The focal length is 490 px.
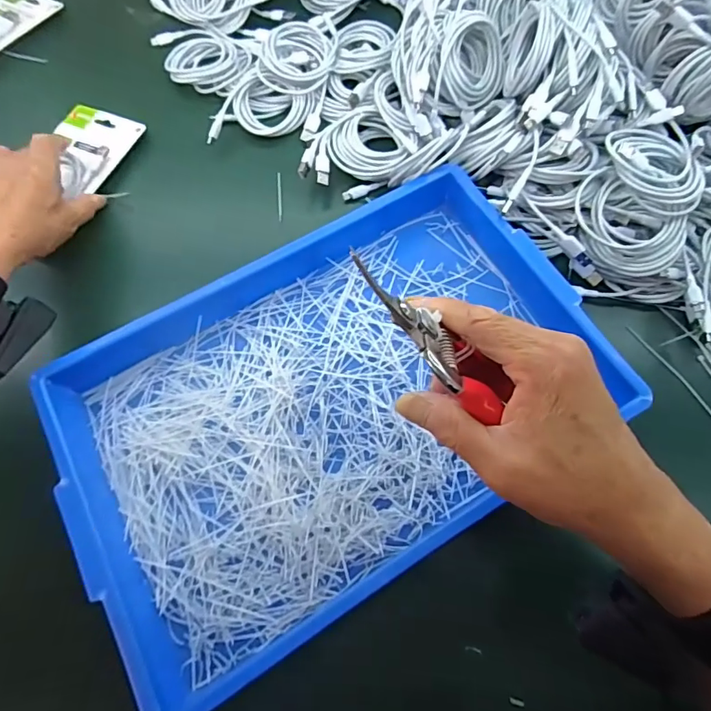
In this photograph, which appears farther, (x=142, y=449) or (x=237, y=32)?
(x=237, y=32)

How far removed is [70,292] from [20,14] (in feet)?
1.237

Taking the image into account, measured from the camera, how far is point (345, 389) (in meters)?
0.440

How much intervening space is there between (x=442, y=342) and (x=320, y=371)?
20.9 centimetres

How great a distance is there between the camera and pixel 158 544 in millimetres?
409

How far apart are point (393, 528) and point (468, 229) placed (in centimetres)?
29.4

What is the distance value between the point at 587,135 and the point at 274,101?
0.344 metres

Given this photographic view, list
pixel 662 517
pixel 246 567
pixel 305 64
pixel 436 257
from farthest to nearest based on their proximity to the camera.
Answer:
pixel 305 64 > pixel 436 257 > pixel 246 567 > pixel 662 517

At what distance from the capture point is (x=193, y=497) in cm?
42.0

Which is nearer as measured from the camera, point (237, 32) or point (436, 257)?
point (436, 257)

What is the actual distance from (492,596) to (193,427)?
0.284 metres

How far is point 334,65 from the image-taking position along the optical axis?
0.549m

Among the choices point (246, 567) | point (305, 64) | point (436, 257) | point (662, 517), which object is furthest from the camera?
point (305, 64)

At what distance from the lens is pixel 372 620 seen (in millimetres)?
442

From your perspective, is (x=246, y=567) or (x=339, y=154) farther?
(x=339, y=154)

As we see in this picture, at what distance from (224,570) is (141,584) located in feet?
0.202

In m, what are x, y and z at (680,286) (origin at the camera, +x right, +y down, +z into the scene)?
(0.302, -0.065, 0.433)

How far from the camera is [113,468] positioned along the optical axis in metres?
0.435

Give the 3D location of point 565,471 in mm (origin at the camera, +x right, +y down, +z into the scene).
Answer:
(98, 54, 225)

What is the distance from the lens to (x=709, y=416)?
1.342 feet

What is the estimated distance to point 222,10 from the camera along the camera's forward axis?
585 millimetres

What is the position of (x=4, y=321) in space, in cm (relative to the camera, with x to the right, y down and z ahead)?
(-28.1, -2.9, 42.3)

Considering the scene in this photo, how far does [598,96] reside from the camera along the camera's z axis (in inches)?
16.27
